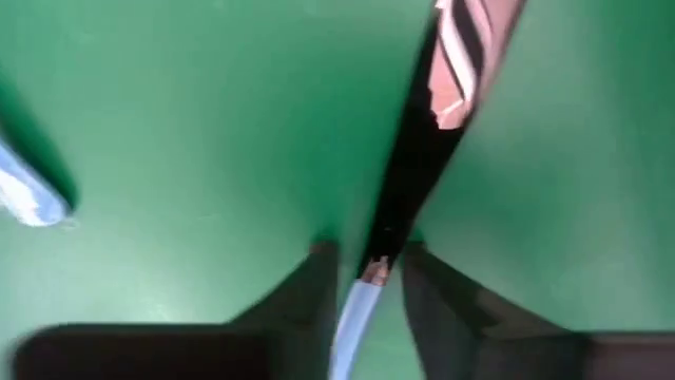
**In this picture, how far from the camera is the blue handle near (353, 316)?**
0.112 meters.

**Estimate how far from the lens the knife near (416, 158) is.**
0.093 meters.

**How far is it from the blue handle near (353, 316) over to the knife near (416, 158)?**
0.056 meters.

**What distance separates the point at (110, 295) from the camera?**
0.117 meters.

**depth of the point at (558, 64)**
0.082 meters.

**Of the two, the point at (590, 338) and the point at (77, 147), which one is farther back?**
The point at (77, 147).

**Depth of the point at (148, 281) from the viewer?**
0.114 meters.

